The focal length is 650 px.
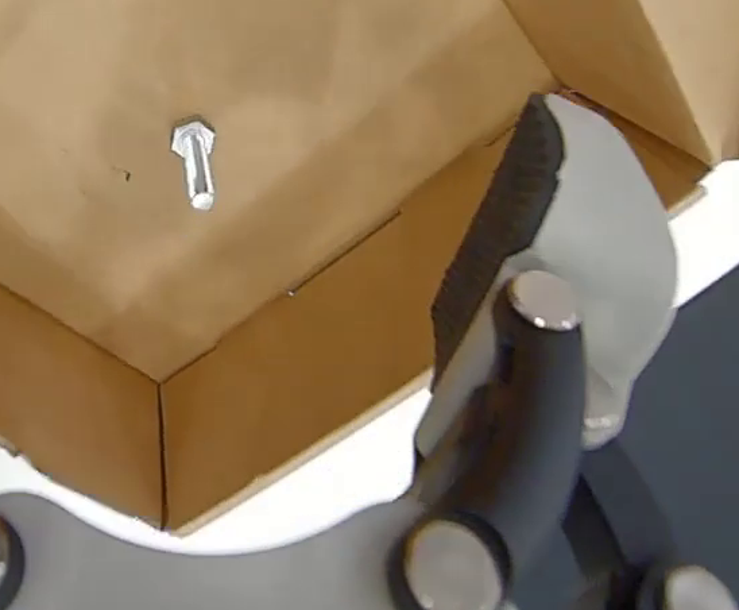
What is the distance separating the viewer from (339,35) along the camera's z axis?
0.199m

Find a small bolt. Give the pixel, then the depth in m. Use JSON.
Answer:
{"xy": [192, 161], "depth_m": 0.199}

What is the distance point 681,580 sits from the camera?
0.277ft

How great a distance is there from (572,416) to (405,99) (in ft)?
0.541

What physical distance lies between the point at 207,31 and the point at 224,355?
0.137 metres

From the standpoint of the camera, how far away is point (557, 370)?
0.084 meters

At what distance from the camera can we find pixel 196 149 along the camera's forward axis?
7.85 inches

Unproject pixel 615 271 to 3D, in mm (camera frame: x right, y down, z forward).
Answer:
(32, -5, 97)

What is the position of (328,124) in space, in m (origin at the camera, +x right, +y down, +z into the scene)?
(-0.015, -0.061, 0.222)

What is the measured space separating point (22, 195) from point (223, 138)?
0.073 meters

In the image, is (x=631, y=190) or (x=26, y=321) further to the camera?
(x=26, y=321)

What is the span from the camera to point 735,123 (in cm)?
19.4

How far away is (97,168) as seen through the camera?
8.09 inches

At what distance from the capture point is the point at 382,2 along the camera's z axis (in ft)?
0.642

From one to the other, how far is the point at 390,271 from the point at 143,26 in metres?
0.125

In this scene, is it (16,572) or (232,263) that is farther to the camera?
(232,263)

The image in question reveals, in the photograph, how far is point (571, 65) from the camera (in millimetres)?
216

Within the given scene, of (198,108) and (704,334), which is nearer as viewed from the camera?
(198,108)
